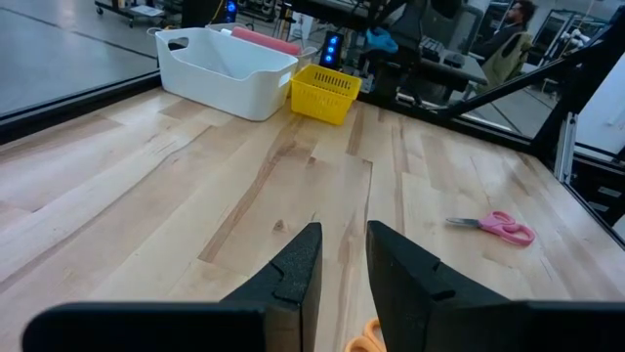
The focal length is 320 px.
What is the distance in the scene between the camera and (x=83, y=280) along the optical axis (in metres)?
0.215

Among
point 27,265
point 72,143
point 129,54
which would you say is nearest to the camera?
point 27,265

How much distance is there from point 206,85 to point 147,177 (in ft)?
0.670

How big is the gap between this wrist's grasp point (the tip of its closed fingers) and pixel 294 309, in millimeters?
56

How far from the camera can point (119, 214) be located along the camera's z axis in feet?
0.886

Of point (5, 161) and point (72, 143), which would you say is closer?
point (5, 161)

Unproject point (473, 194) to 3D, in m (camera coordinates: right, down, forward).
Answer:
(0.233, 0.022, 0.465)

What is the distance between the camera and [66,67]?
94.26 inches

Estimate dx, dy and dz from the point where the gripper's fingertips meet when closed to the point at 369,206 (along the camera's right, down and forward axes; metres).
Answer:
(0.053, 0.013, 0.261)

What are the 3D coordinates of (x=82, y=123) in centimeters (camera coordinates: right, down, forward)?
(-27.3, -6.5, 36.7)

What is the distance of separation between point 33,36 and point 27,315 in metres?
3.652

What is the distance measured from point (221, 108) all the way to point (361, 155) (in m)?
0.227

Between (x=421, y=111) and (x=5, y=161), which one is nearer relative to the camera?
(x=5, y=161)

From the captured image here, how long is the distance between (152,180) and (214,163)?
0.232 feet

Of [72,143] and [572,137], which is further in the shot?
[572,137]

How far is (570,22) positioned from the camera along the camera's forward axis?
13.588 ft

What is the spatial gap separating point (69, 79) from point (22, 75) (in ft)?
0.838

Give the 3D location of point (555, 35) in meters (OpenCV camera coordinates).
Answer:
(3.253, -1.949, 4.245)

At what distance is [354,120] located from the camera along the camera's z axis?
1.953ft

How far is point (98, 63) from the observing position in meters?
2.602

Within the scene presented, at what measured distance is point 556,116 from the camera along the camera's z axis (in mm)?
644

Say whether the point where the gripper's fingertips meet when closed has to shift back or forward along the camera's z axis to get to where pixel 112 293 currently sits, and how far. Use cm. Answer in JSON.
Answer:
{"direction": "forward", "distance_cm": 10.3}

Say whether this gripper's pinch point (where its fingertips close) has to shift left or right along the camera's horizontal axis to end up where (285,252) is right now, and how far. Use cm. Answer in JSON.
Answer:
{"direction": "left", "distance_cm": 1.8}

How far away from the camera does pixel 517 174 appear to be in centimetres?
57.4

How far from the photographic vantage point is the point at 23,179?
0.275 meters

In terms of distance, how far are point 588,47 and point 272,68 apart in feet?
1.912

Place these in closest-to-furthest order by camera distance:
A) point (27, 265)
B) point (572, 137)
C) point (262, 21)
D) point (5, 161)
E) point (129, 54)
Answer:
point (27, 265) < point (5, 161) < point (572, 137) < point (129, 54) < point (262, 21)
